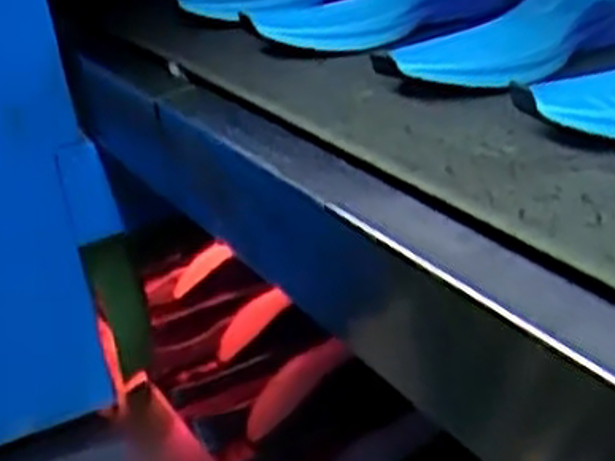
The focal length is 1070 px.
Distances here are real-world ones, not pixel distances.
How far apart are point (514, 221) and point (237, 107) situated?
0.954 feet

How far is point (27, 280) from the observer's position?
4.277 feet

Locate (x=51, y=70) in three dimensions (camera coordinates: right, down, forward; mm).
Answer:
(-237, -149, 1028)

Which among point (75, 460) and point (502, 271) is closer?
point (502, 271)

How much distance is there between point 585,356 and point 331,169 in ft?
0.931

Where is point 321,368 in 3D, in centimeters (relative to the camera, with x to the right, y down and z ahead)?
(1.6, 15.4, 119.7)

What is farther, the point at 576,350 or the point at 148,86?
the point at 148,86

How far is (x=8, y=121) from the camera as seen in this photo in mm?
1109

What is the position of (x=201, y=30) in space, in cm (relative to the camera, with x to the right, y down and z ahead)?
(-9.7, -18.3, 99.9)

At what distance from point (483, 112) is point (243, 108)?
18.9cm

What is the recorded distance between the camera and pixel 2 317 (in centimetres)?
135.3

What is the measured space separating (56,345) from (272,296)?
0.273 metres

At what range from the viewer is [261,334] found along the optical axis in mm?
1355

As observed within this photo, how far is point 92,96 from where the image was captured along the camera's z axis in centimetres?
97.8

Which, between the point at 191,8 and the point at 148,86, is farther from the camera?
the point at 191,8

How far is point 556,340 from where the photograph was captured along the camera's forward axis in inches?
17.11

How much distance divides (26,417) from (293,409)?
428 mm

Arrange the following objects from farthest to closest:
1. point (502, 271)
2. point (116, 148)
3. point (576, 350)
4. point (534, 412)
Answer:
point (116, 148), point (534, 412), point (502, 271), point (576, 350)

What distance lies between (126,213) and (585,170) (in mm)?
603

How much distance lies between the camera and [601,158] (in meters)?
0.633

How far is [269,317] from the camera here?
4.629 feet

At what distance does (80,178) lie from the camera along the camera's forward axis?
1.088 meters

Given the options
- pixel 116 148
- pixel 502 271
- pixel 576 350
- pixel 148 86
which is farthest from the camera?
pixel 116 148
